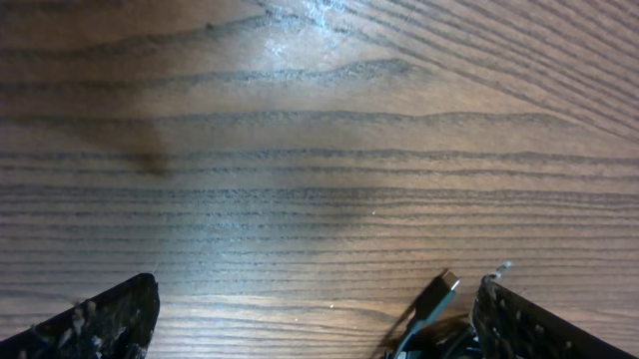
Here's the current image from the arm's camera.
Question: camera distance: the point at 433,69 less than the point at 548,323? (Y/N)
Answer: N

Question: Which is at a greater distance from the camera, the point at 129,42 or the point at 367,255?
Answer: the point at 367,255

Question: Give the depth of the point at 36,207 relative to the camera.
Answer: roughly 4.3in

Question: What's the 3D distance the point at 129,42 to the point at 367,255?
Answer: roughly 5.1in

